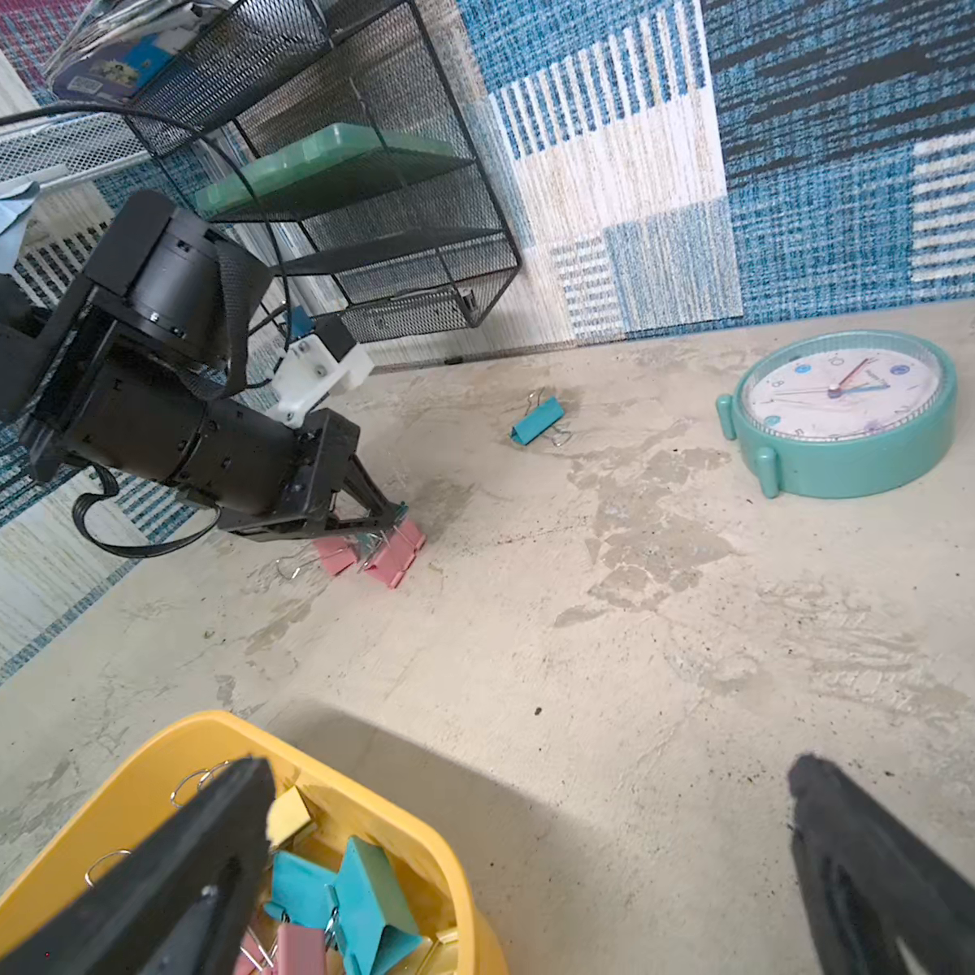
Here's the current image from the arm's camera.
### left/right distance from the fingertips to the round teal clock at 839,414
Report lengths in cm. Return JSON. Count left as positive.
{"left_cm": -19.0}

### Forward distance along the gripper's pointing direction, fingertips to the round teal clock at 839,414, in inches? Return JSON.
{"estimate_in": 10.3}

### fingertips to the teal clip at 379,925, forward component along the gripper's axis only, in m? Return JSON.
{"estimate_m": 0.058}

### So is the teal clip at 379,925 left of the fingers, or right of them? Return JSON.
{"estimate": "left"}

